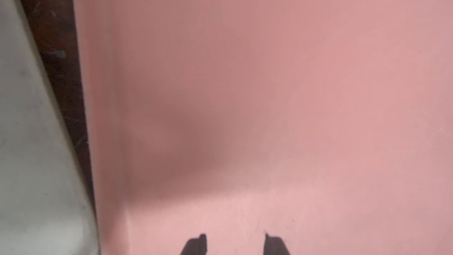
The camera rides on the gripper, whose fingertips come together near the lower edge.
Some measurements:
**Question:** Left or right of the gripper: the pink tray at pixel (302, 105)?
**Answer:** right

**Question:** For this image, determine the depth of the pink tray at pixel (302, 105). (Unit: centimetres)
**Answer:** 13.2

